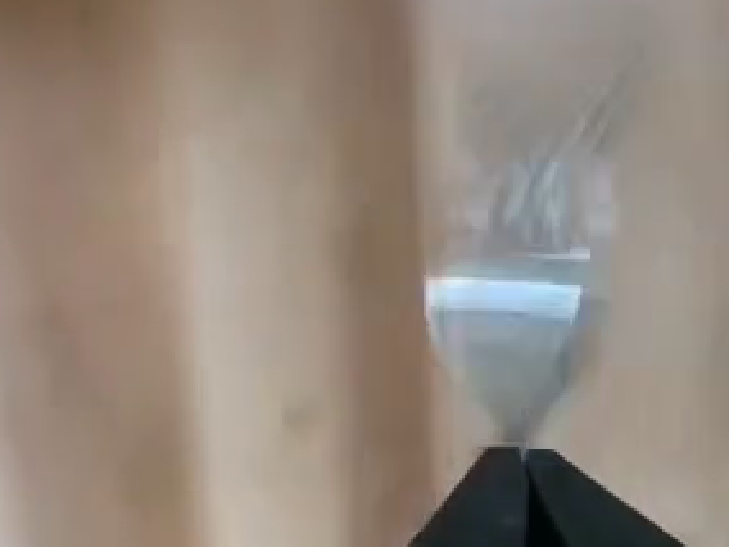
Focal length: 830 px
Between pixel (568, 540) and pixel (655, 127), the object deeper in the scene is pixel (655, 127).
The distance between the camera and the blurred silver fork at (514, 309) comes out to 13.5cm.
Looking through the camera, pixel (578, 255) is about 13.3cm away.
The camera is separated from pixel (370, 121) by 13.7cm.
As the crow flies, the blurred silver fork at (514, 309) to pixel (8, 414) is 8.9cm.
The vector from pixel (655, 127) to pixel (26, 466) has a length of 12.1cm.
